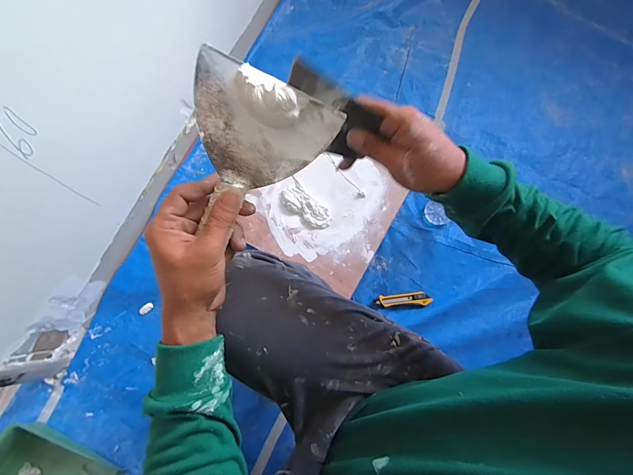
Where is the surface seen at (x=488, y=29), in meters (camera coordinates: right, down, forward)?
(0.598, -0.722, 1.142)

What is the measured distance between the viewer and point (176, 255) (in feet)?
0.983

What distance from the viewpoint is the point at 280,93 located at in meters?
0.291

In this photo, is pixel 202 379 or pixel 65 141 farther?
pixel 65 141

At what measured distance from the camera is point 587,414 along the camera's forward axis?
0.211 meters

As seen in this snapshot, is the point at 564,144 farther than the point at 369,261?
Yes

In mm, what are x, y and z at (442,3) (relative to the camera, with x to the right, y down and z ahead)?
(443, -823, 1159)

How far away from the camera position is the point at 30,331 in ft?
2.291

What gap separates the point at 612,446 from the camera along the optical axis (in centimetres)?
19.6

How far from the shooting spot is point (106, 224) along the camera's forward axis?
77.9 centimetres

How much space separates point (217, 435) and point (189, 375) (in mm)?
64

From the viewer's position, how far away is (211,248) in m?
0.300

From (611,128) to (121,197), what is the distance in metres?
1.443

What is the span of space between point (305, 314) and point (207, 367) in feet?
0.414

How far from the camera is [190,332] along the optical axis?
0.306m

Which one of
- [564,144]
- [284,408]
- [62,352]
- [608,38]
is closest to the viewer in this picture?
[284,408]

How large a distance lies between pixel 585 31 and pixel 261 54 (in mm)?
1129

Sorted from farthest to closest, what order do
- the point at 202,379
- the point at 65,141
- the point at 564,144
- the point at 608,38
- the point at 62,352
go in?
1. the point at 608,38
2. the point at 564,144
3. the point at 62,352
4. the point at 65,141
5. the point at 202,379

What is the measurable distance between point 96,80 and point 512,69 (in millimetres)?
1220

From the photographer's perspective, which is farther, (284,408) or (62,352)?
(62,352)

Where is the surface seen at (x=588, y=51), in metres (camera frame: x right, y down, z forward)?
(0.936, -0.640, 1.131)

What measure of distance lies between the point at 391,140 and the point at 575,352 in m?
0.244

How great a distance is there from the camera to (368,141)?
0.334 metres
